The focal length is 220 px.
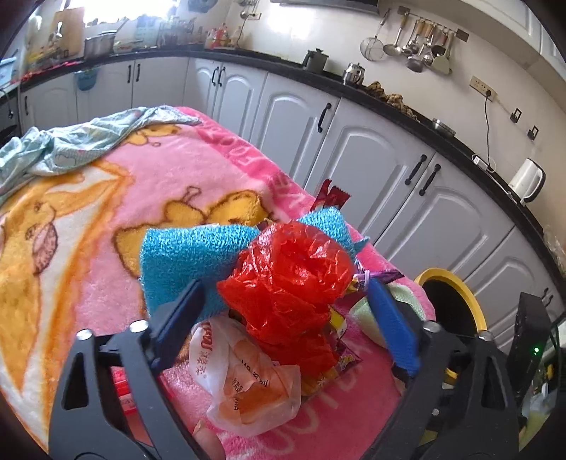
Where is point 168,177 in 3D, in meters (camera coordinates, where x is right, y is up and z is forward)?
(-0.172, 0.072, 0.291)

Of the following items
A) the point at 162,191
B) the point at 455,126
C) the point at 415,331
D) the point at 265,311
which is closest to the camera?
the point at 415,331

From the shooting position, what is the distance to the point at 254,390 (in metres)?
0.094

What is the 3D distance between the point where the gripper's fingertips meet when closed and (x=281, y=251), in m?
0.036

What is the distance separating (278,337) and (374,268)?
215 millimetres

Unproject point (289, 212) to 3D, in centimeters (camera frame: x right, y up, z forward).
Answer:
(1.0, 1.8, 31.3)

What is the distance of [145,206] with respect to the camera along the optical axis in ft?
0.782

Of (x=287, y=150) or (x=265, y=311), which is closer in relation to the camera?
(x=265, y=311)

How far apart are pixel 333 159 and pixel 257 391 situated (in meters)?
0.838

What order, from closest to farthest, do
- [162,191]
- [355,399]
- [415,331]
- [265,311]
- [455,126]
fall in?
[415,331] → [265,311] → [355,399] → [162,191] → [455,126]

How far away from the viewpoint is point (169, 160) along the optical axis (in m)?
0.323

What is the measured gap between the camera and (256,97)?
0.940 m

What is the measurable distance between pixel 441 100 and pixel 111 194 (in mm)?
1386

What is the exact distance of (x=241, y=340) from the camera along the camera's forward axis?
0.416ft

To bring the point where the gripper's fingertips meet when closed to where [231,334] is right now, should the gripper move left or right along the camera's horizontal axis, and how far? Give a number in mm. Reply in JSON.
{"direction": "left", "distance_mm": 34}

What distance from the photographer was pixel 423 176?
0.610 m

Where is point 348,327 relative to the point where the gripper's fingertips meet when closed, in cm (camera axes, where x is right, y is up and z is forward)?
(7.0, -7.2, 7.4)

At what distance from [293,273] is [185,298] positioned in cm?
5.1

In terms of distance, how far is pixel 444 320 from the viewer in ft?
1.371

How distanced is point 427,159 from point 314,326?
0.717m

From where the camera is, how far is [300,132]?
86.9 centimetres

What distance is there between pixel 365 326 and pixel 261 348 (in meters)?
0.124

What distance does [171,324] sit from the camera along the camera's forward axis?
0.233 ft

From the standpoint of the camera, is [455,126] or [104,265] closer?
[104,265]

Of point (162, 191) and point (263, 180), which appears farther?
point (263, 180)

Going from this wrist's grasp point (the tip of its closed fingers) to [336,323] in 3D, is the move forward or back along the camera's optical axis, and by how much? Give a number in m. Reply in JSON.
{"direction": "forward", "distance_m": 0.040}

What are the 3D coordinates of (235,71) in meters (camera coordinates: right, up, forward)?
(-0.255, 0.836, 0.950)
